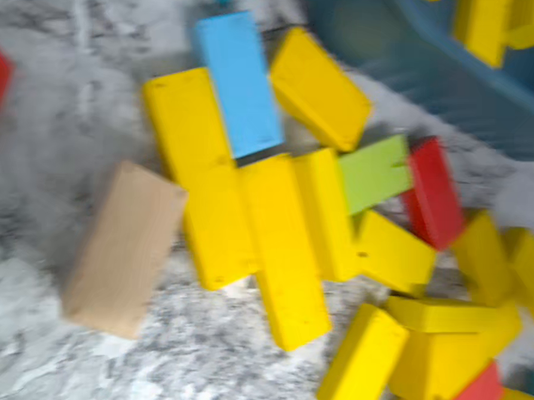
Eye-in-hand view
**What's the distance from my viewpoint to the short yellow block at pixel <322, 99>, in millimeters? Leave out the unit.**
197

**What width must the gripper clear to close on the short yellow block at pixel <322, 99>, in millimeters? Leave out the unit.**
33

